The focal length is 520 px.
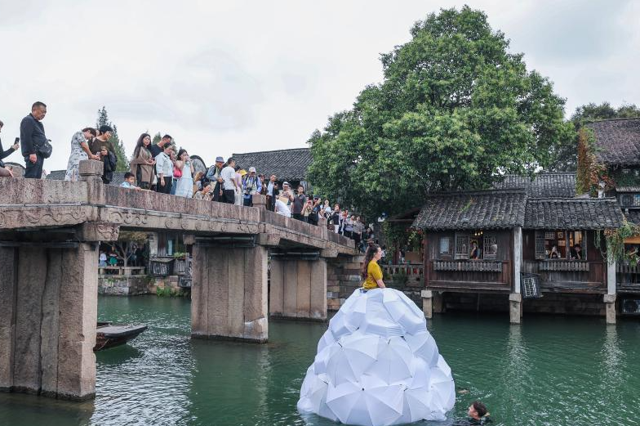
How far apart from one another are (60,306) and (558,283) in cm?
2112

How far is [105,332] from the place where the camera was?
60.2ft

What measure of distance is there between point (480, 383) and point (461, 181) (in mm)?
16444

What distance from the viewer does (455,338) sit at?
21.0 metres

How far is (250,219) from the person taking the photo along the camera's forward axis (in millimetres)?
18386

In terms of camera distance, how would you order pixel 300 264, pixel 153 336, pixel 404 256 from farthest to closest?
pixel 404 256 → pixel 300 264 → pixel 153 336

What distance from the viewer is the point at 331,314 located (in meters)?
28.4

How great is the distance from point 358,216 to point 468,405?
2046 cm

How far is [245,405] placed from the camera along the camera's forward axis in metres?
12.4

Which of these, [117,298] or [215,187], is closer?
[215,187]

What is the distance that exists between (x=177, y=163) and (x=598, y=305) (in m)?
21.9

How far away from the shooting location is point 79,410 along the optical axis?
11.7 meters

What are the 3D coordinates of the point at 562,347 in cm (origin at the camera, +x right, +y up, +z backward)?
(911, -502, -1887)

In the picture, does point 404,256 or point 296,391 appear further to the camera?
point 404,256

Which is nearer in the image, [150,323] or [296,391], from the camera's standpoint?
[296,391]

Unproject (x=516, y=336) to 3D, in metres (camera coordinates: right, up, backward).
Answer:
(8.22, -5.16, -21.19)

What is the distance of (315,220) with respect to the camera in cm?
2562

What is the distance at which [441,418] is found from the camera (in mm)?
10896

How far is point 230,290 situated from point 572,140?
2313cm

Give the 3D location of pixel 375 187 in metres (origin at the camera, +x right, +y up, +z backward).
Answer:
(2.84, 1.29, -26.73)

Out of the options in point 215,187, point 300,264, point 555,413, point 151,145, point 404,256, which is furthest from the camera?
point 404,256

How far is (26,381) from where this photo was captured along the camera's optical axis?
12592 mm

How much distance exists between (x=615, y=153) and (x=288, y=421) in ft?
79.4
